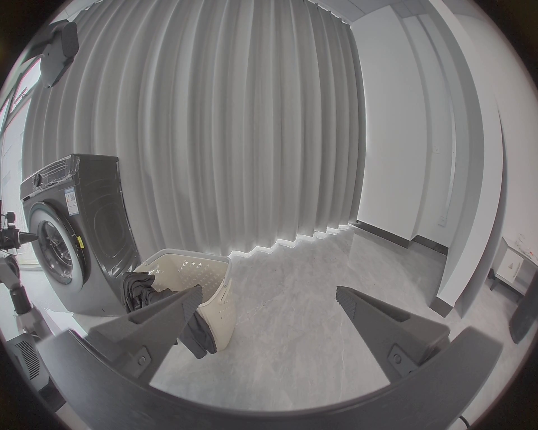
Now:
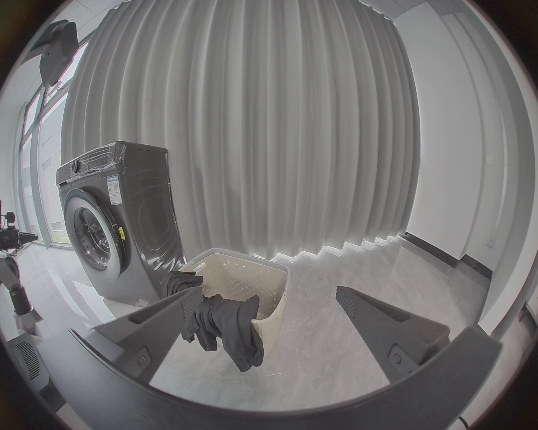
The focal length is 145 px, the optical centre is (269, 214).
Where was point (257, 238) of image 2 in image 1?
[211, 237]
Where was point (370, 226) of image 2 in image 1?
[319, 218]
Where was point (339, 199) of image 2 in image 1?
[286, 194]
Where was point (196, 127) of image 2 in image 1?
[144, 134]
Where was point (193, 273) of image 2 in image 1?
[146, 273]
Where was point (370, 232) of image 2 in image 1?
[320, 223]
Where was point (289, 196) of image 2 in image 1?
[237, 195]
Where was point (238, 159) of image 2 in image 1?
[184, 163]
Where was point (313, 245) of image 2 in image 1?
[266, 240]
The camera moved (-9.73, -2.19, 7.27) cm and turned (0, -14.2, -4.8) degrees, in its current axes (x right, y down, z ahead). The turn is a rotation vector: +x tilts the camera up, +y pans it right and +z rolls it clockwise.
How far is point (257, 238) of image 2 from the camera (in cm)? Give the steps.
In image 1: (211, 237)
Lens distortion: small
Without the rotation = (211, 237) rotated by (0, 14.2, 4.8) degrees = (248, 232)
Parallax in x = 248 − 257 = -9 px, too small to triangulate
Depth ≈ 105.8 cm
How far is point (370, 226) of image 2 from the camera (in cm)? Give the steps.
In image 1: (319, 218)
Lens distortion: too large to triangulate
Depth ≈ 119.6 cm
